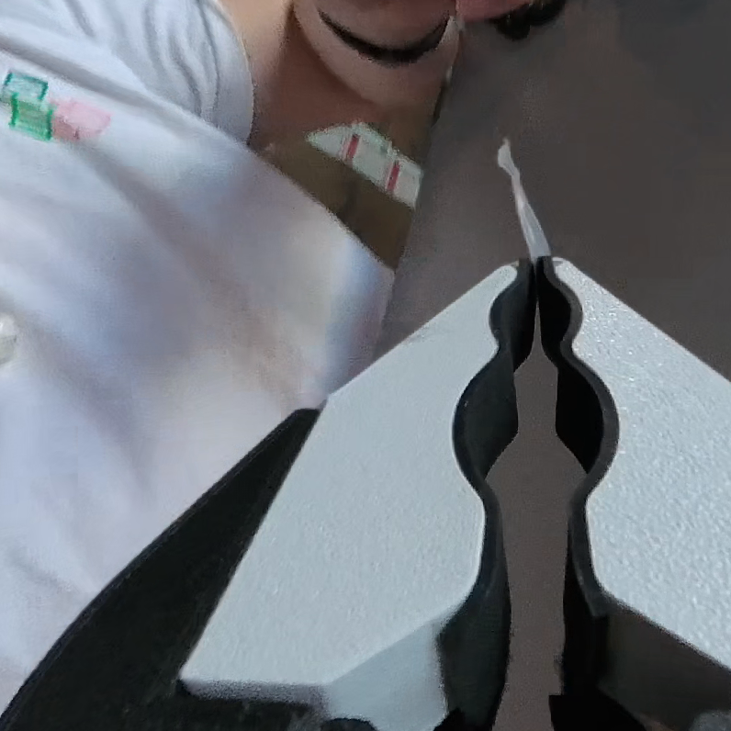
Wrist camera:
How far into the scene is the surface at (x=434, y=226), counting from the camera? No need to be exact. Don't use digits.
thirty-four centimetres
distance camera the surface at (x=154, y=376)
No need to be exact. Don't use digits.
thirty-two centimetres
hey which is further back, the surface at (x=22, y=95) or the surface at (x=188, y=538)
the surface at (x=22, y=95)
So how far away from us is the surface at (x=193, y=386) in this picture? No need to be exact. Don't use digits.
thirty-two centimetres
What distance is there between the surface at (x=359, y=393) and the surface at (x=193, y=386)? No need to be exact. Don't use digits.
twenty-three centimetres
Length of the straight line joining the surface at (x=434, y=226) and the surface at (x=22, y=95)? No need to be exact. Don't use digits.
nineteen centimetres
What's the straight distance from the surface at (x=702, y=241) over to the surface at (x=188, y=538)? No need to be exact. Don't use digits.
sixteen centimetres
